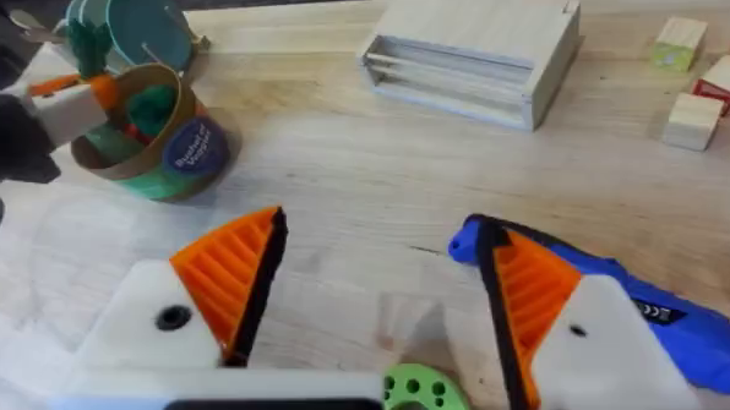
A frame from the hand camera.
[request] From where the camera sits, does pixel x=380, y=367 lie nearer than pixel x=115, y=266? Yes or no?
[reply] Yes
[request] Please tell me the depth of pixel x=336, y=213 as seen from the camera. Answer in meters. Just the number.
[reply] 0.442
[request] Distance of pixel x=556, y=92 from the lens? Answer in meters. Just the number.
[reply] 0.418
[request] Estimate the camera's range to pixel x=635, y=367. Answer in meters. Just the number.
[reply] 0.110
[request] What's the 3D distance pixel x=380, y=367 to pixel x=530, y=163? Answer in meters. Just the number.
[reply] 0.218
